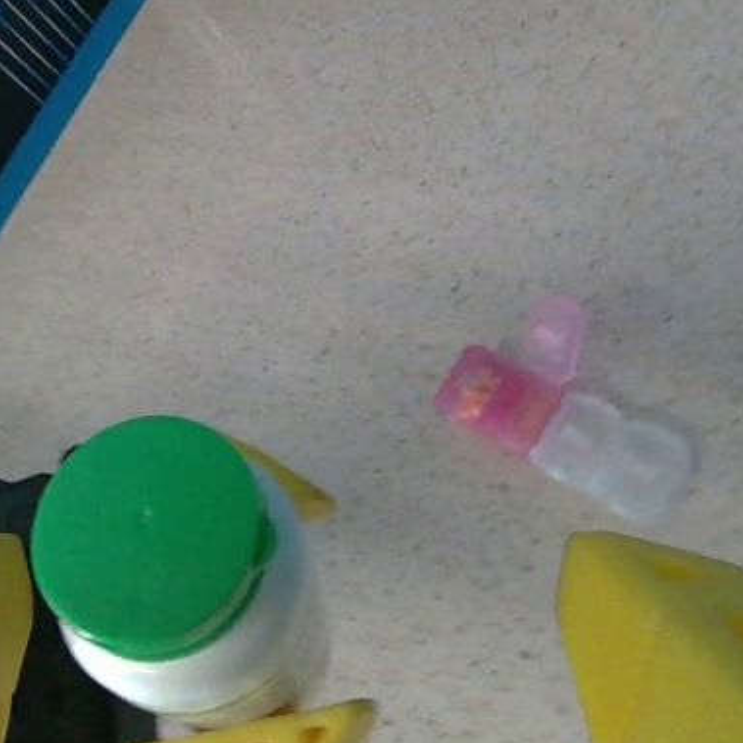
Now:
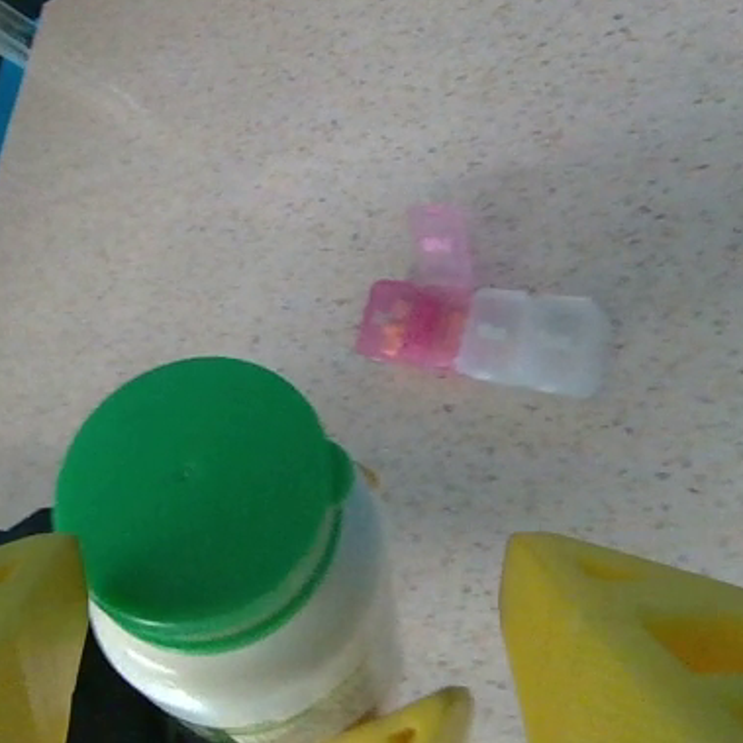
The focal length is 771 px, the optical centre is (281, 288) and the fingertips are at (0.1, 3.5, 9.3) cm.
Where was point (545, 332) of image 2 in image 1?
[627, 454]
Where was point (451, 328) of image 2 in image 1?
[531, 415]
